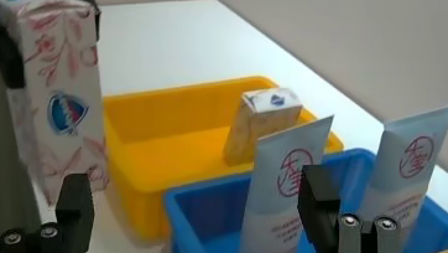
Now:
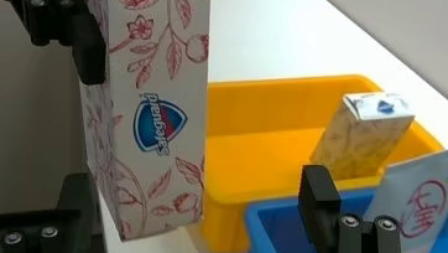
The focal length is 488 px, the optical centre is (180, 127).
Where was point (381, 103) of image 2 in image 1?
[274, 97]
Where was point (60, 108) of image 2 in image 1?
out of view
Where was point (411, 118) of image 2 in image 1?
[300, 107]
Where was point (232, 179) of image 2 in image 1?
[156, 176]
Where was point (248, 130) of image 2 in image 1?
[168, 133]
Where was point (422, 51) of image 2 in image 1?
[317, 52]
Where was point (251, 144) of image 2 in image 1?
[172, 145]
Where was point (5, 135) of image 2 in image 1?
out of view
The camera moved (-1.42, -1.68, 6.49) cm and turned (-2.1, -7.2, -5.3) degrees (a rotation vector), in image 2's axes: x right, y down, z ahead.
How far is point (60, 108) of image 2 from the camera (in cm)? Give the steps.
In image 1: out of view, so can't triangulate
Depth ~ 114.8 cm
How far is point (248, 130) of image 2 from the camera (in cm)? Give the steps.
In image 1: (168, 133)
Lens distortion: small
Corrected for the turn = (168, 133) rotated by (2.1, 7.2, 5.3) degrees = (230, 117)
Disparity in x = 230 - 248 = -18 px
Pixels from centre = 230 - 180 = 50 px
Depth = (focal length * move right - pixels from centre * move ahead) / disparity = (488 * (-1.42) - 50 * 6.49) / (-18) = (-692.96 - 324.5) / (-18) = -1017.46 / (-18) = 56.5 cm
